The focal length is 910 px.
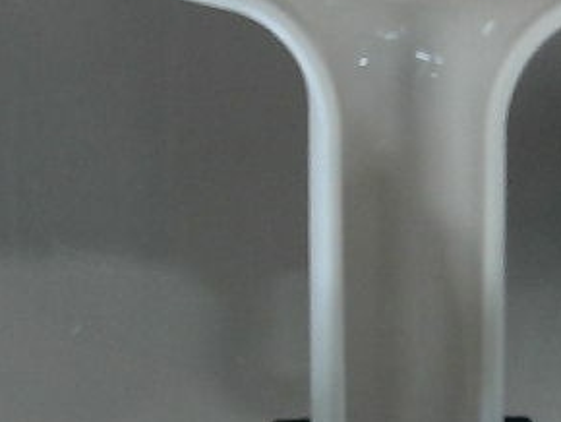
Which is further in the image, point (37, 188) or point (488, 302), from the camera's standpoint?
point (37, 188)

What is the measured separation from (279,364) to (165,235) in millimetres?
43

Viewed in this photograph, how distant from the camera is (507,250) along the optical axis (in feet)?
0.717

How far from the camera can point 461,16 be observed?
6.14 inches

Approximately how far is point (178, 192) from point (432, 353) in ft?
0.265

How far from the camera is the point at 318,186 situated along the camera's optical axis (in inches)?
6.18

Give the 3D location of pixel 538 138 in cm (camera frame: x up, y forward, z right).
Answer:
(1.7, 21.1, 6.1)

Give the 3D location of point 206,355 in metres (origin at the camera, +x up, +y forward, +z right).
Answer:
(-0.036, 0.224, -0.018)

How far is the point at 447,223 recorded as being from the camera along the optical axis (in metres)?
0.156

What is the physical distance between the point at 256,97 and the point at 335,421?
0.281 ft

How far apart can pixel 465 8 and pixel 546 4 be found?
15 millimetres

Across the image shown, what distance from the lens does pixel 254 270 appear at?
0.218 m

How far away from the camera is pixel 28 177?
21.1 centimetres

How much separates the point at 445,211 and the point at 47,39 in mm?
100

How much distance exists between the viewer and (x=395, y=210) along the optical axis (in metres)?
0.159

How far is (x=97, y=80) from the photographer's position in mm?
206

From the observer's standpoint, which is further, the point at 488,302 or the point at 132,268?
the point at 132,268

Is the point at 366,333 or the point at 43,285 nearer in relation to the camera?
the point at 366,333

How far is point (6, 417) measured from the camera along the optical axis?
227 mm

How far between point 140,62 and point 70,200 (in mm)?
36

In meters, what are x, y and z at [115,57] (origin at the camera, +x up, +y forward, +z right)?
(0.034, 0.204, -0.036)
